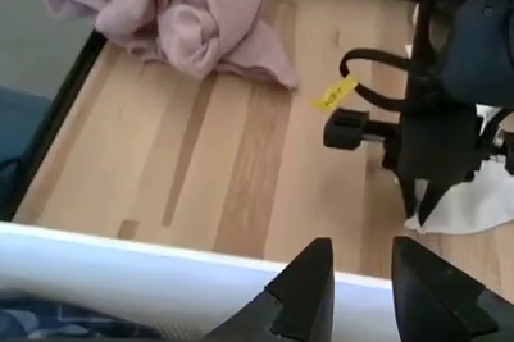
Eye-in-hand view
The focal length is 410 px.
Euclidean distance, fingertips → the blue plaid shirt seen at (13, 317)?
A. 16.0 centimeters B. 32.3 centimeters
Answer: A. 16.0 centimeters
